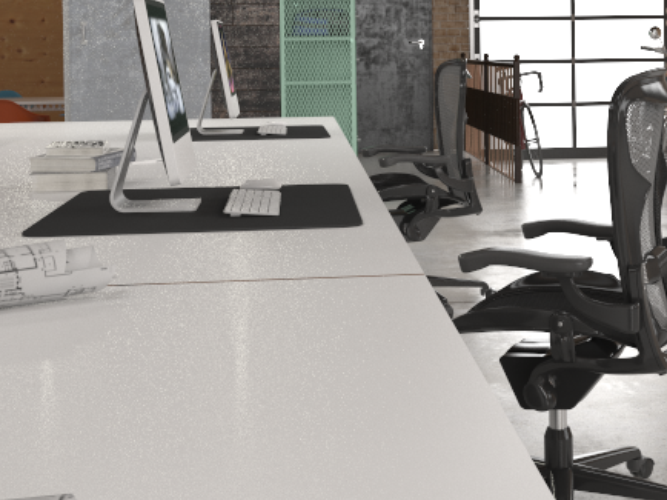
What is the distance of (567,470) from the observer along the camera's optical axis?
130 inches

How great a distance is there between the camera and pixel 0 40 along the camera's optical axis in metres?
14.5

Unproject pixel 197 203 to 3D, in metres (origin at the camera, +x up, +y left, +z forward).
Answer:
(0.11, 0.31, 3.20)

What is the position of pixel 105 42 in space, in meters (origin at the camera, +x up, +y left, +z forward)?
(1.44, 1.57, 9.51)

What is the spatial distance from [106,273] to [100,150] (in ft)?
5.62

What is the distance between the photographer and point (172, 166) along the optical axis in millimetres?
2973

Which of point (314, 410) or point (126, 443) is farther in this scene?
point (314, 410)

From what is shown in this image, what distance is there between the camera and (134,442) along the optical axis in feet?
4.44

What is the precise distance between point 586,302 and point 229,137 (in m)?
2.90

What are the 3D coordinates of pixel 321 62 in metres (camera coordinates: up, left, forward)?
(1.37, 0.09, 9.97)

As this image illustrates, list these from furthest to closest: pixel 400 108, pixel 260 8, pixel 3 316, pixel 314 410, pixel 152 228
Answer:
1. pixel 400 108
2. pixel 260 8
3. pixel 152 228
4. pixel 3 316
5. pixel 314 410

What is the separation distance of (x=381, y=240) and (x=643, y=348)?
0.71 metres

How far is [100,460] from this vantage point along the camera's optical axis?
1300mm

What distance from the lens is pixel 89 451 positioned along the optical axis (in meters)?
1.33

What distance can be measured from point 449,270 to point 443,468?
19.0 feet

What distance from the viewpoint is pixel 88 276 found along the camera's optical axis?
208 centimetres

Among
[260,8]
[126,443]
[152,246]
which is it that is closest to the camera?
[126,443]

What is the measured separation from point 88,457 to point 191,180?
8.65 ft

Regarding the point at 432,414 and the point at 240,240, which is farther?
the point at 240,240

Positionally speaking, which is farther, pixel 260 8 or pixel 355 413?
pixel 260 8

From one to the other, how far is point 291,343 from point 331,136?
13.1ft

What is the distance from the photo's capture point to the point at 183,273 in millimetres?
2325

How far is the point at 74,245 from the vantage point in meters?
2.69
